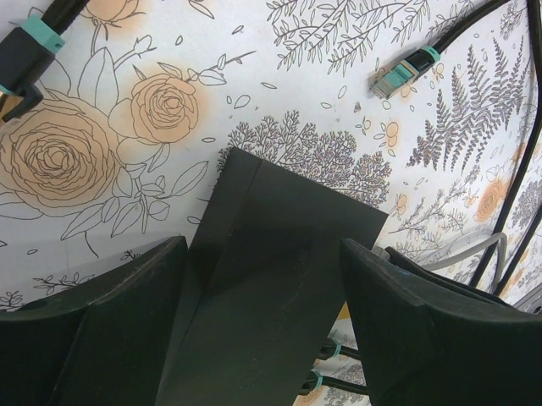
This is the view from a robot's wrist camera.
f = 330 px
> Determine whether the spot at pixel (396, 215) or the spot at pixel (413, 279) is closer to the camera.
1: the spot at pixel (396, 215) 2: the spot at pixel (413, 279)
2
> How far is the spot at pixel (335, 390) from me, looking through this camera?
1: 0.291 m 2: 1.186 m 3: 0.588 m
1
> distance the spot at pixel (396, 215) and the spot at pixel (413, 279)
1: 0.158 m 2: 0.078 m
1
